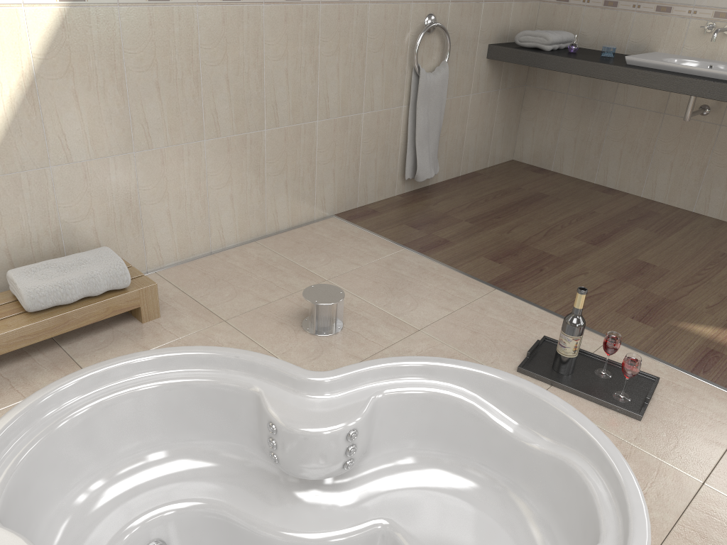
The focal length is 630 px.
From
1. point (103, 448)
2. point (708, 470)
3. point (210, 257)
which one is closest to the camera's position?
point (708, 470)

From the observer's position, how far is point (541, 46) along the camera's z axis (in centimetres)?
354

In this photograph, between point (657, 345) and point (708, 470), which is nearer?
point (708, 470)

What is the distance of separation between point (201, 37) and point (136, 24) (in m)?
0.26

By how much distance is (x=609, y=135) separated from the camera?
383cm

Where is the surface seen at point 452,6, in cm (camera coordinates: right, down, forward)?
(47, -140, 332)

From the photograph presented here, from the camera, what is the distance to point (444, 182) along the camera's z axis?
382 cm

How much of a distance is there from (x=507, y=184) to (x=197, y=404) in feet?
8.10

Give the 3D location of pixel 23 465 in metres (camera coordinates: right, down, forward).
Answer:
(-0.92, 0.52, 1.70)

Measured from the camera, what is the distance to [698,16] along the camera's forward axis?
10.9ft

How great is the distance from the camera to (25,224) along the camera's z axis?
2151mm

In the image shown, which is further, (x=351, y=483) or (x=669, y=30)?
(x=669, y=30)

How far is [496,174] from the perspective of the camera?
4.02 meters

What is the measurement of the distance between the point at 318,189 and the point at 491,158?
5.02 feet

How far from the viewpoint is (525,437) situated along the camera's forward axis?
6.57ft

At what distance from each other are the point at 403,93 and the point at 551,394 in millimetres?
1909

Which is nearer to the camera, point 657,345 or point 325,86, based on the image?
point 657,345

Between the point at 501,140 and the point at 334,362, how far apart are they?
2579mm

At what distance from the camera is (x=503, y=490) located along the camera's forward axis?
208 cm

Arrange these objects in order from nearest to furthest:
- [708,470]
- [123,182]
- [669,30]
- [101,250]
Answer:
[708,470]
[101,250]
[123,182]
[669,30]

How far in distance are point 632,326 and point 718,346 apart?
0.30 meters

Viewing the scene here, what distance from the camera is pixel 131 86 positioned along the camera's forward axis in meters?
2.24

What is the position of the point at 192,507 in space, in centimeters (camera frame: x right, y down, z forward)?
(-55, 76, 203)
